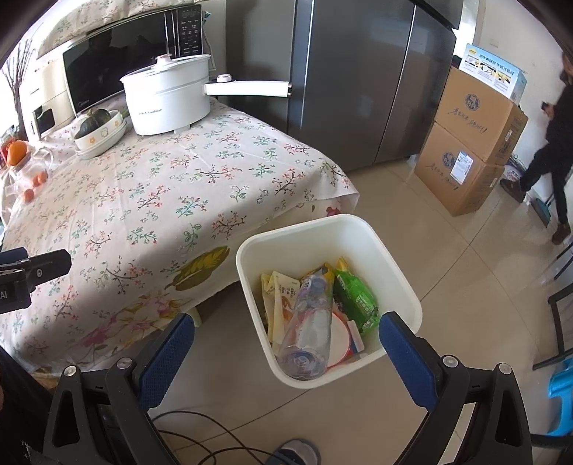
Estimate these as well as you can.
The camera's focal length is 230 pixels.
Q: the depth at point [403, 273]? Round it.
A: Point [403, 273] sits about 62 centimetres away.
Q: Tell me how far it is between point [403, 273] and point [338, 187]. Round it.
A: Somewhere around 39 centimetres.
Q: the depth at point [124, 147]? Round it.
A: About 44 centimetres.
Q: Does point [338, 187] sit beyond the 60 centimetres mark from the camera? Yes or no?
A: no
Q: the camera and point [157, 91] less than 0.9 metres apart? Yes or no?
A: yes
